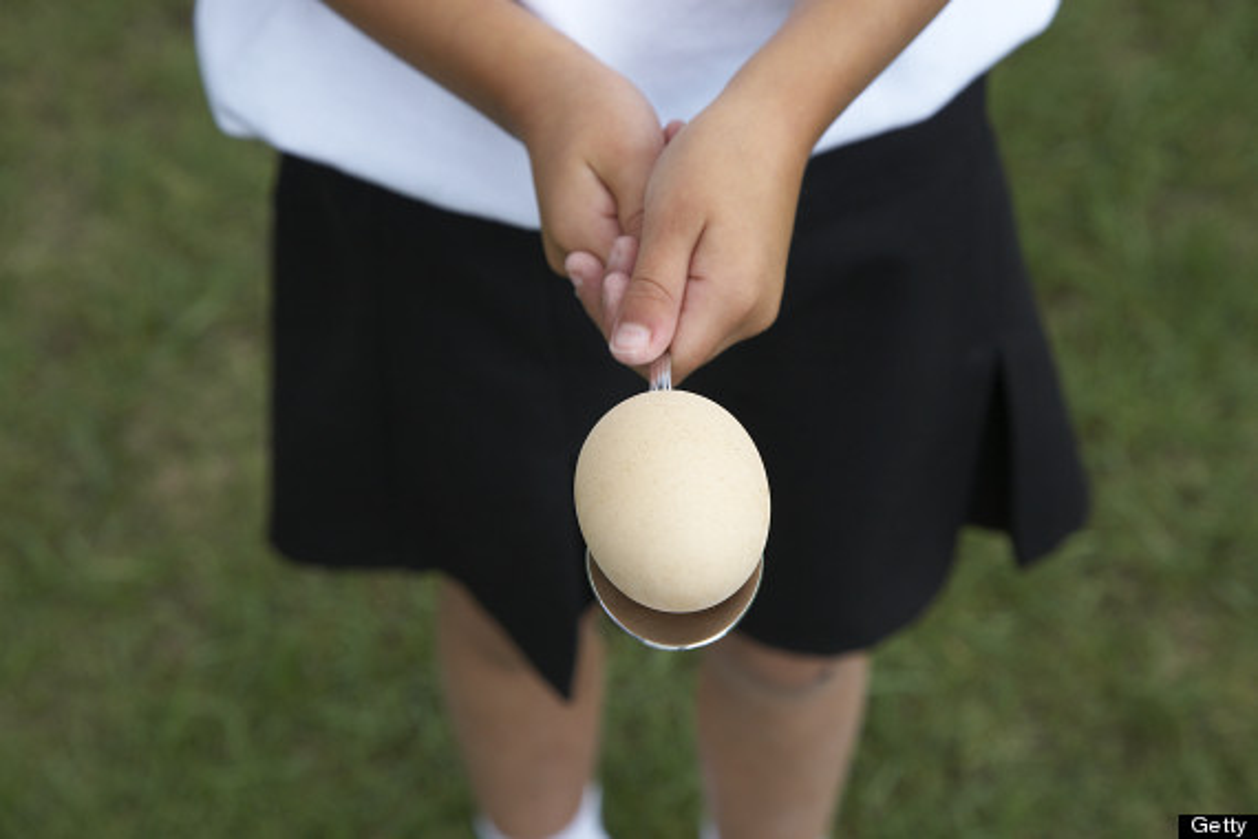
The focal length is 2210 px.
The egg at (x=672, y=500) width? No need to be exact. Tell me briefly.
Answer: To fit around the egg at (x=672, y=500), the fingers should spread 2 inches.
